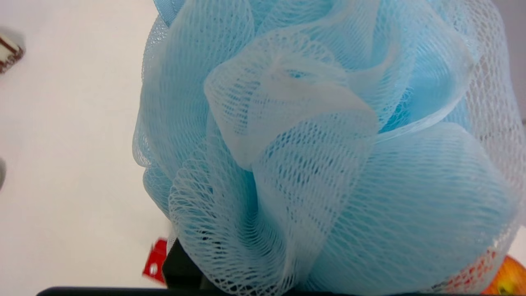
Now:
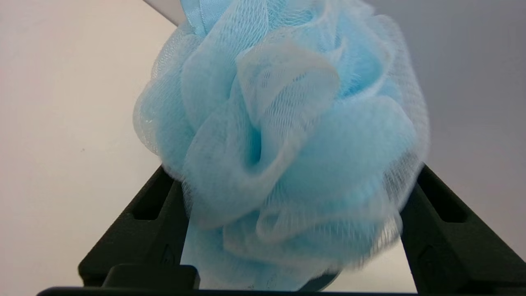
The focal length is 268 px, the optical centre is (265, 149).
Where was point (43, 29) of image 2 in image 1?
[79, 12]
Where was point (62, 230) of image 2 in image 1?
[129, 130]
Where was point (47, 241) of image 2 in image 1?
[123, 136]
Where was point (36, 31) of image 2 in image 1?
[75, 14]
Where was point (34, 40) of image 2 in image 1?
[76, 21]
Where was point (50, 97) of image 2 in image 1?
[99, 59]
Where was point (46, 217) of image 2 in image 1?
[119, 125]
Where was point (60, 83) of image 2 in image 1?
[102, 49]
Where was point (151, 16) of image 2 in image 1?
out of view
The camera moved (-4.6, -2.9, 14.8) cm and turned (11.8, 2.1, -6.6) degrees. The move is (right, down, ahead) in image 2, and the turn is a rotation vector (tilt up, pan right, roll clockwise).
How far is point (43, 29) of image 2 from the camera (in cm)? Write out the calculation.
In image 1: (79, 12)
Lens distortion: small
Corrected for the turn = (79, 12) rotated by (-11.8, -2.1, 6.6) degrees = (94, 54)
Shift in x = 94 − 43 = 51 px
Pixels from centre = 94 − 265 = -171 px
Depth = (focal length × move right − pixels from centre × move ahead) / shift = (268 × (-4.6) − (-171) × 14.8) / 51 = (-1232.8 − (-2530.8)) / 51 = 1298 / 51 = 25.5 cm
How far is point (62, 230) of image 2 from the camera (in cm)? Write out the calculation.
In image 1: (129, 130)
Lens distortion: small
Corrected for the turn = (129, 130) rotated by (-11.8, -2.1, 6.6) degrees = (116, 169)
Shift in y = 169 − 230 = -61 px
Pixels from centre = 169 − 149 = 20 px
Depth = (focal length × move down − pixels from centre × move ahead) / shift = (268 × (-2.9) − 20 × 14.8) / (-61) = (-777.2 − 296) / (-61) = -1073.2 / (-61) = 17.6 cm
